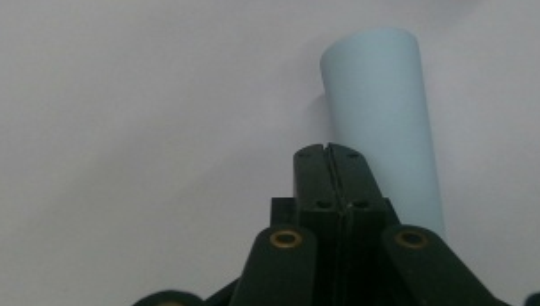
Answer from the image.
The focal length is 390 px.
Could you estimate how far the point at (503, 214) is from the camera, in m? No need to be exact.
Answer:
0.12 meters
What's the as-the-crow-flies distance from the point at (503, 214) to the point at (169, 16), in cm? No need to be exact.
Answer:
14 centimeters
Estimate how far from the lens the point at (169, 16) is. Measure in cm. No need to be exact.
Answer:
15 centimeters
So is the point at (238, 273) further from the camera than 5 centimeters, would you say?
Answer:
yes
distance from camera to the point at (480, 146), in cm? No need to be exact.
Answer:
12 centimeters
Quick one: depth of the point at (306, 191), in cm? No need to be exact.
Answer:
8 centimeters
